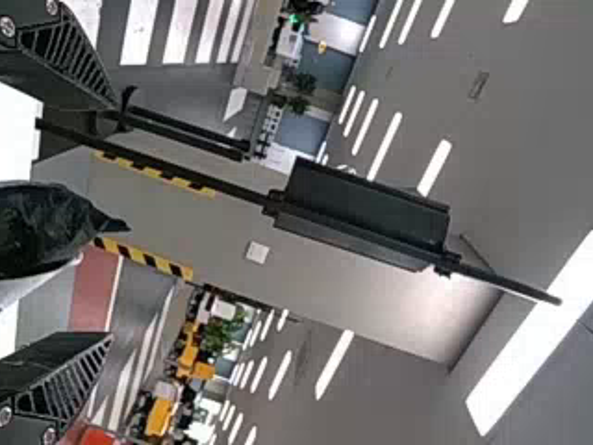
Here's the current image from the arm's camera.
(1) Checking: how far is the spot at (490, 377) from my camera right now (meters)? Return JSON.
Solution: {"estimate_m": 2.41}
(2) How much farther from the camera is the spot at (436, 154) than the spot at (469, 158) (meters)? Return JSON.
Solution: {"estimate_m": 0.72}
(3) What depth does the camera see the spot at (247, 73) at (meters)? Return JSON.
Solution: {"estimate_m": 6.47}
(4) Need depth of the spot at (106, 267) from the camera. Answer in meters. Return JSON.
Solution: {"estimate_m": 3.45}
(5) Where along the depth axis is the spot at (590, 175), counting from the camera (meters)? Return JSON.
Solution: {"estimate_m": 2.27}
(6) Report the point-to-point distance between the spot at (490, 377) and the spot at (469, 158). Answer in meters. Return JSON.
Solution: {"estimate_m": 1.93}
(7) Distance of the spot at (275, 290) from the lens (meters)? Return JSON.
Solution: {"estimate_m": 2.61}
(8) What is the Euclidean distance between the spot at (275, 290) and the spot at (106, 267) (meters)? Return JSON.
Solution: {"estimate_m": 1.77}
